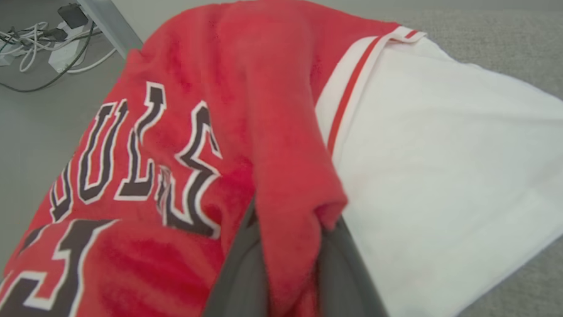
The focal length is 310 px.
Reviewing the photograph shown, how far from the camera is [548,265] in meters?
0.10

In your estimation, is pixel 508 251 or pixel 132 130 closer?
pixel 508 251

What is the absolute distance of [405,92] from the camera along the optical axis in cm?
15.1

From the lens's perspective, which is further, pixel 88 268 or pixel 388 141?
pixel 388 141

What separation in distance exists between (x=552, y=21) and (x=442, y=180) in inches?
5.57

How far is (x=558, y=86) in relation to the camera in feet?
0.46

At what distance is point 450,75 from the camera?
150 mm

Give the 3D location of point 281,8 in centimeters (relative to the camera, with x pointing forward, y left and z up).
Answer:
(15.7, 0.0, 7.7)

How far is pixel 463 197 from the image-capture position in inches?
4.74

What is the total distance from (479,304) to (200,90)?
0.469 feet

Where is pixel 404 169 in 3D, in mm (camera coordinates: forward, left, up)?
(134, -55, -5)

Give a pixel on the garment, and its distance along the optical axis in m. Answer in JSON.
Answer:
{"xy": [181, 130], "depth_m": 0.141}

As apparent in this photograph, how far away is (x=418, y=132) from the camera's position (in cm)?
13.9

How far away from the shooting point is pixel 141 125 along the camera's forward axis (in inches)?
5.96

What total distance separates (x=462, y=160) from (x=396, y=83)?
5.1cm

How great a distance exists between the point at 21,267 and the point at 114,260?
4.9 centimetres

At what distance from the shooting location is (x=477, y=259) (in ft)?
0.35

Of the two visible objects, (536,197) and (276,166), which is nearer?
(276,166)

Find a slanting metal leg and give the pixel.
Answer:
(88, 4)
